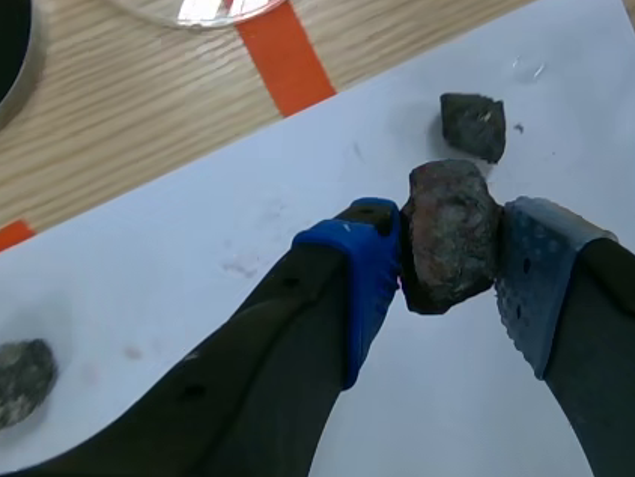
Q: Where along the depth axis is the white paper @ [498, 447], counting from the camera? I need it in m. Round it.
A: 0.20 meters
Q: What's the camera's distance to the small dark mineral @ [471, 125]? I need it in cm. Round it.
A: 18 centimeters
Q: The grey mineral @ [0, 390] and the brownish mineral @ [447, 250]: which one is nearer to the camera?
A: The brownish mineral
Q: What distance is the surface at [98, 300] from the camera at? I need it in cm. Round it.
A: 18 centimeters
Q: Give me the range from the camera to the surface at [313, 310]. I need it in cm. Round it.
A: 10 centimeters
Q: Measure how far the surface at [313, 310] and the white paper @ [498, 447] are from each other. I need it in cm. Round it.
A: 13 centimeters
